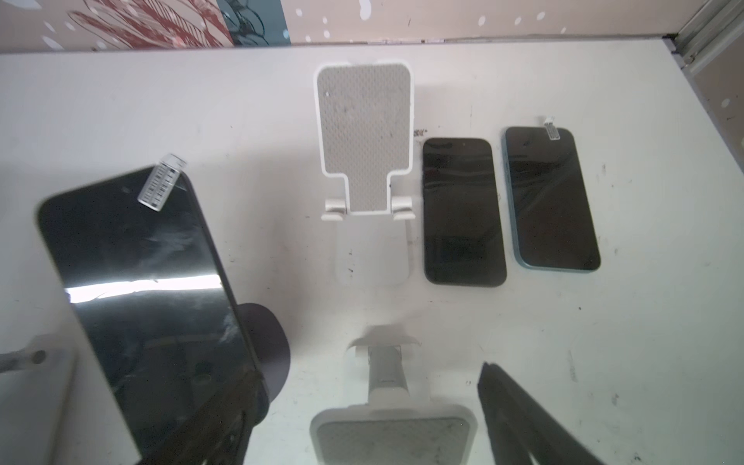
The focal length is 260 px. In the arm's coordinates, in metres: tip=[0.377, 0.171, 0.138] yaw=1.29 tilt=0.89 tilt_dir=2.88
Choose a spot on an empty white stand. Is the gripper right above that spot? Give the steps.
Empty white stand: at (392, 435)
Spot straight below the gripper: (372, 364)
Offset right in the picture ≈ 0.009 m
Offset up in the picture ≈ -0.020 m
Picture right, in the arm's axes = (cos(yaw), sin(yaw)) = (cos(1.29), sin(1.29)) = (0.277, 0.961)
Picture up, in the arm's axes = (-sin(yaw), cos(yaw)) = (-0.961, 0.277)
Move = offset right × picture right + offset up × picture up = 0.009 × (0.277, 0.961) + (-0.020) × (-0.961, 0.277) = (0.022, 0.003) m
New position = tip + move = (0.377, 0.171) + (0.022, 0.003) = (0.399, 0.174) m
Distance to move = √(0.022² + 0.003²) = 0.022 m
Lined up (within 0.02 m)? 0.022 ≥ 0.02, so no
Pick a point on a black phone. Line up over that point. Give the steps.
Black phone: at (148, 290)
Spot straight below the gripper: (372, 364)
Offset right in the picture ≈ -0.117 m
Offset up in the picture ≈ 0.037 m
Picture right, in the arm's axes = (cos(yaw), sin(yaw)) = (cos(1.29), sin(1.29)) = (0.277, 0.961)
Picture up, in the arm's axes = (-sin(yaw), cos(yaw)) = (-0.961, 0.277)
Move = offset right × picture right + offset up × picture up = -0.117 × (0.277, 0.961) + 0.037 × (-0.961, 0.277) = (-0.068, -0.102) m
New position = tip + move = (0.377, 0.171) + (-0.068, -0.102) = (0.309, 0.069) m
Distance to move = √((-0.068)² + (-0.102)²) = 0.123 m
Already lined up (within 0.02 m)? 0.123 ≥ 0.02, so no
